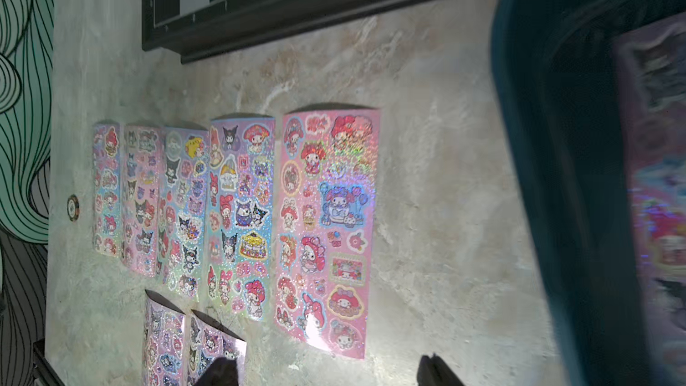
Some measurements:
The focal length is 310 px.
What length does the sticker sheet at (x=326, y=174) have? 6.9 in
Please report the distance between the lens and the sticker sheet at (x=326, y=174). 9.2 in
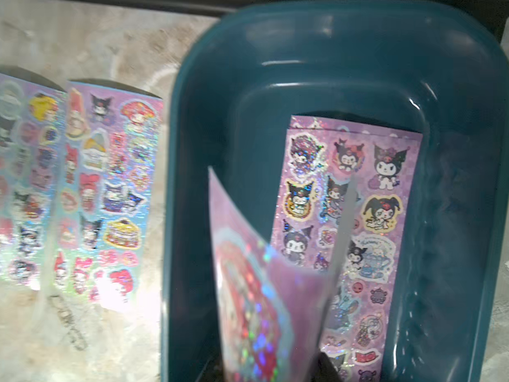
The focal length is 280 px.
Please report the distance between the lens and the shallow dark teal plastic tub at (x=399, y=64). 6.6 in
